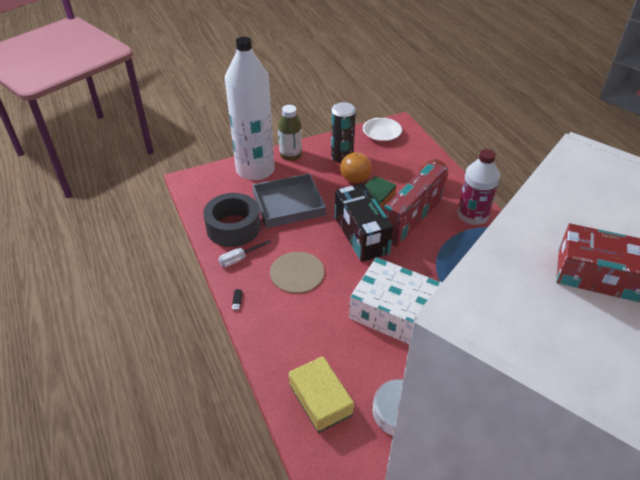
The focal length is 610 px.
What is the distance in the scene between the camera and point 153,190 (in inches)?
93.30

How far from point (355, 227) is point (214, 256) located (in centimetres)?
28.2

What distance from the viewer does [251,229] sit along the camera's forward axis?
3.950ft

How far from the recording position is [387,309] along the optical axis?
1.024 meters

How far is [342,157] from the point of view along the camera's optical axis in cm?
138.5

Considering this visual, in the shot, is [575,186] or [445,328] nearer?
[445,328]

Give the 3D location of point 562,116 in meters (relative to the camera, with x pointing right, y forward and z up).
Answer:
(1.090, 2.735, 0.555)

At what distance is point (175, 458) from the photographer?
1604mm

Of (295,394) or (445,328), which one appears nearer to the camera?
(445,328)

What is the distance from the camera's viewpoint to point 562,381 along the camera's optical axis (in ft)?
1.627

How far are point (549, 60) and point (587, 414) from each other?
9.765ft

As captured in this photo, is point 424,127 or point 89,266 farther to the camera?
point 424,127

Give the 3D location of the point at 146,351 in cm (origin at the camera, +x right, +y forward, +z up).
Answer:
(-52.5, 184.2, -33.8)

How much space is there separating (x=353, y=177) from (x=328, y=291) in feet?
0.988

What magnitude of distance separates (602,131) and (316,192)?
73.66 inches

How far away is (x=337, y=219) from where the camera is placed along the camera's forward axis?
4.120ft

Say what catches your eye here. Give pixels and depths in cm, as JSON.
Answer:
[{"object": "box", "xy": [363, 222], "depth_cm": 115.1}, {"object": "coaster", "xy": [297, 272], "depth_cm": 115.9}]

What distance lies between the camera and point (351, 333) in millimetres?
1064
